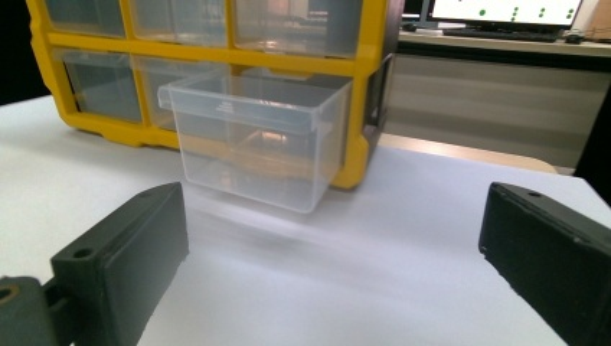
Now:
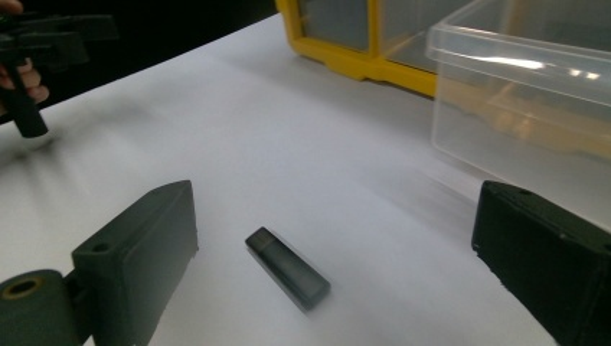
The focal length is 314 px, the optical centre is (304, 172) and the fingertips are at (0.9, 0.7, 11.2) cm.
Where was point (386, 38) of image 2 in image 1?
[157, 111]
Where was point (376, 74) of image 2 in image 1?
[151, 139]
